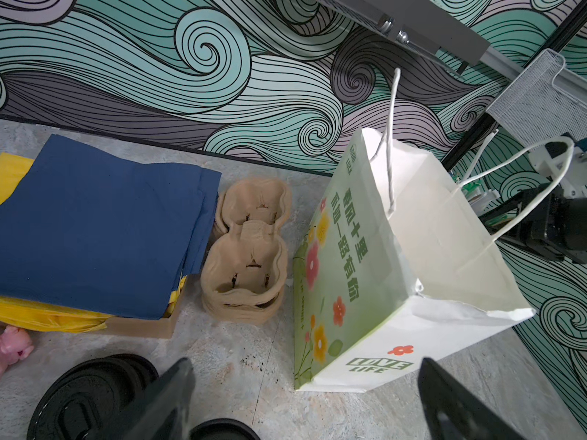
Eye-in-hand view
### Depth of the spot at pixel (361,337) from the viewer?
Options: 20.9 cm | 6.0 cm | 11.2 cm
20.9 cm

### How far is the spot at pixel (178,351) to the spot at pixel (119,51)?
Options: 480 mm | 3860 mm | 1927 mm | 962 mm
480 mm

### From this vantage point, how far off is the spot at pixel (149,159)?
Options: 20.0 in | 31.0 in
20.0 in

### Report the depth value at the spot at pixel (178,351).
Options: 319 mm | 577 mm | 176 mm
319 mm

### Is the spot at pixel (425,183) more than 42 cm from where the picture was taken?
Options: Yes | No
No

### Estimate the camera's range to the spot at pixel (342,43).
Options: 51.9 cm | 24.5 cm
51.9 cm

